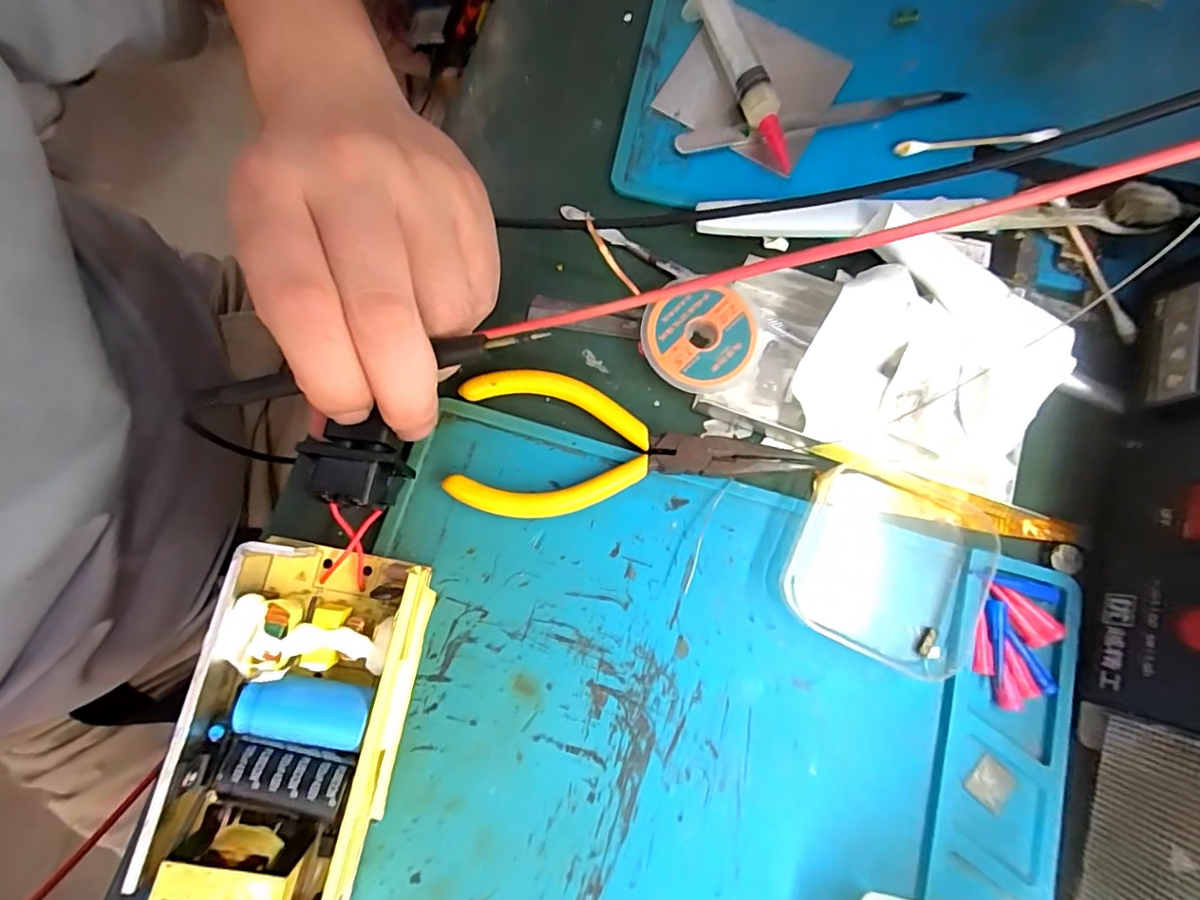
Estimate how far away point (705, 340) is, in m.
0.197
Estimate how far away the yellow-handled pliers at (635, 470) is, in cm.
19.7
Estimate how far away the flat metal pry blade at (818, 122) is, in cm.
22.8
